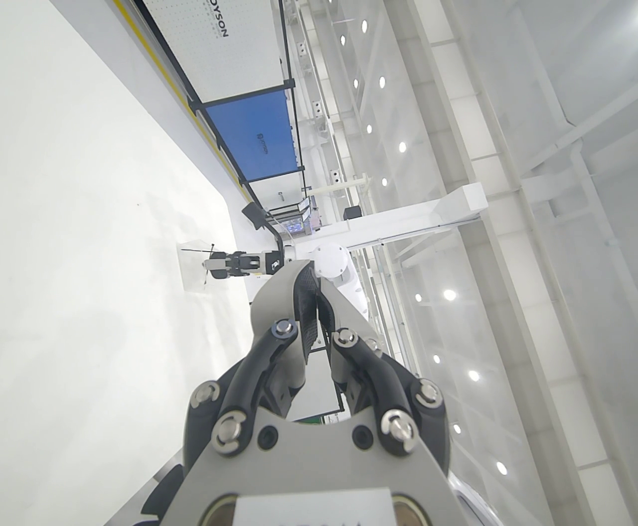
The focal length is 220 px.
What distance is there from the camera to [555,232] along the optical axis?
2.00m

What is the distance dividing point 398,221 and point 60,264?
272.1 centimetres

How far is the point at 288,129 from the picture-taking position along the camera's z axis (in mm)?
1991

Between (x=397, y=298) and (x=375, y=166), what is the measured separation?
2602mm

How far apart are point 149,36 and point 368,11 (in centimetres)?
389.1

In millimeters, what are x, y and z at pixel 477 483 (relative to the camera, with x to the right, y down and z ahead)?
(2566, 3372, 3386)

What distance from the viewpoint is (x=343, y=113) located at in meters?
4.38

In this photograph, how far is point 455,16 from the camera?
8.158ft

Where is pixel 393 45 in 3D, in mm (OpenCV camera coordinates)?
(1215, -3204, 3239)

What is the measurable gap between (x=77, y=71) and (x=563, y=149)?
2961 mm

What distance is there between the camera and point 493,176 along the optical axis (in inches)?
89.84

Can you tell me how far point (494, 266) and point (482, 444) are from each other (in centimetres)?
265.3

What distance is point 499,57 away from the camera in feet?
7.08

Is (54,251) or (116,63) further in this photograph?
(116,63)

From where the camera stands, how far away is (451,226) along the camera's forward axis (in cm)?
257.6

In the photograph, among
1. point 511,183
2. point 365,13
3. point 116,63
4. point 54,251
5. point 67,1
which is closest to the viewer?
point 54,251

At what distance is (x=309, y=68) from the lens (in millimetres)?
3989

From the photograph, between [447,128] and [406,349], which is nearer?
[447,128]

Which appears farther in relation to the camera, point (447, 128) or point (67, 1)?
point (447, 128)

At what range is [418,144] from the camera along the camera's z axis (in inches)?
124.00

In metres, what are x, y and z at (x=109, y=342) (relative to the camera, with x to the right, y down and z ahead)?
(-0.229, 0.090, 0.254)

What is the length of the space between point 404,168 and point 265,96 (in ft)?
8.62

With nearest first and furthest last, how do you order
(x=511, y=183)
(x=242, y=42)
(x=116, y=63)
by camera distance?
(x=116, y=63)
(x=242, y=42)
(x=511, y=183)
